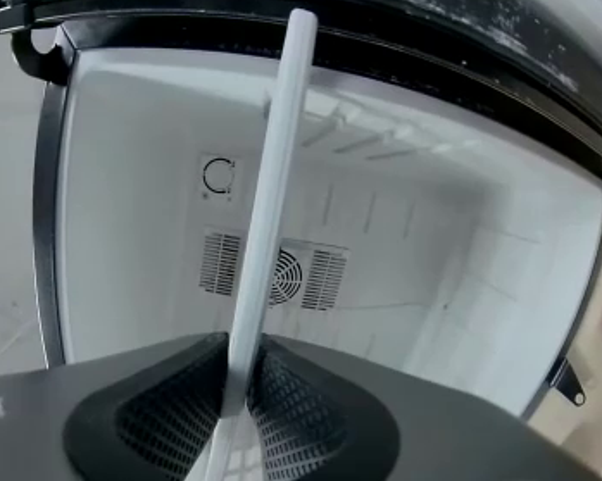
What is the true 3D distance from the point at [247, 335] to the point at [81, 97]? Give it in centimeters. 15.5
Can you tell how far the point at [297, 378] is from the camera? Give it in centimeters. 7.7
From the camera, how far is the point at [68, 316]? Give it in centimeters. 12.9
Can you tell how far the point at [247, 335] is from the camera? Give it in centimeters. 9.3
